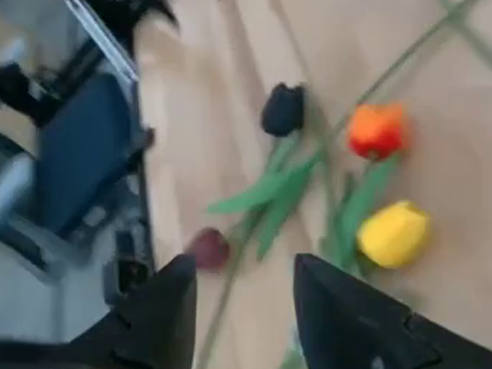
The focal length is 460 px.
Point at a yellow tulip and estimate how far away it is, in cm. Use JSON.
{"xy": [394, 230], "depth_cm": 28.7}
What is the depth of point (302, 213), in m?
0.380
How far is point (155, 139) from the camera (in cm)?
57.5
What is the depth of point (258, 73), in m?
0.472
